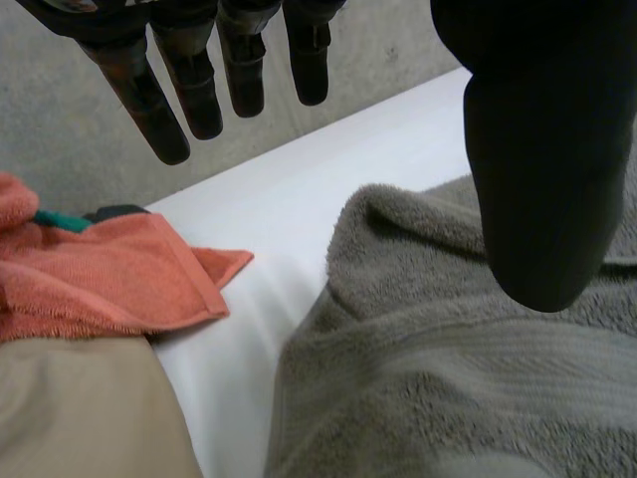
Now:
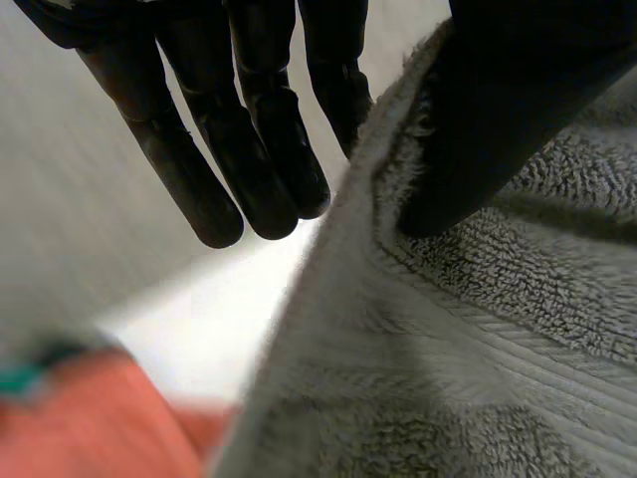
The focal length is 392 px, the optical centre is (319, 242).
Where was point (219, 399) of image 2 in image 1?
[227, 246]
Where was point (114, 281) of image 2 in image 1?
[144, 167]
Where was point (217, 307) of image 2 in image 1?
[232, 191]
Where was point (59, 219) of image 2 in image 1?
[98, 102]
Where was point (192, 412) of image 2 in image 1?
[204, 248]
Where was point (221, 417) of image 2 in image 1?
[226, 252]
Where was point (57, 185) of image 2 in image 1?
[97, 69]
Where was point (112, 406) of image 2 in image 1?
[140, 239]
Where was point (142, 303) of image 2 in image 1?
[167, 191]
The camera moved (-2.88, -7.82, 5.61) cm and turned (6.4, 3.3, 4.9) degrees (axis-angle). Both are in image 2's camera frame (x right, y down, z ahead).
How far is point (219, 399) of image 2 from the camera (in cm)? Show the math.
Match in image 1: (227, 246)
Lens distortion: small
Corrected for the turn = (227, 246) rotated by (-6.4, -3.3, -4.9) degrees = (205, 299)
Parallax in y = 299 − 399 = -100 px
Pixels from centre = 299 − 242 = 57 px
Depth = (focal length × move down − pixels from centre × move ahead) ÷ parallax = (392 × (-7.82) − 57 × 5.61) ÷ (-100) = (-3065.44 − 319.77) ÷ (-100) = -3385.21 ÷ (-100) = 33.9 cm
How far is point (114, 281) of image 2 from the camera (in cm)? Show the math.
Match in image 1: (144, 167)
Lens distortion: small
Corrected for the turn = (144, 167) rotated by (-6.4, -3.3, -4.9) degrees = (115, 226)
Parallax in y = 226 − 281 = -55 px
Pixels from centre = 226 − 242 = -16 px
Depth = (focal length × move down − pixels from centre × move ahead) ÷ parallax = (392 × (-7.82) − (-16) × 5.61) ÷ (-55) = (-3065.44 − (-89.76)) ÷ (-55) = -2975.68 ÷ (-55) = 54.1 cm
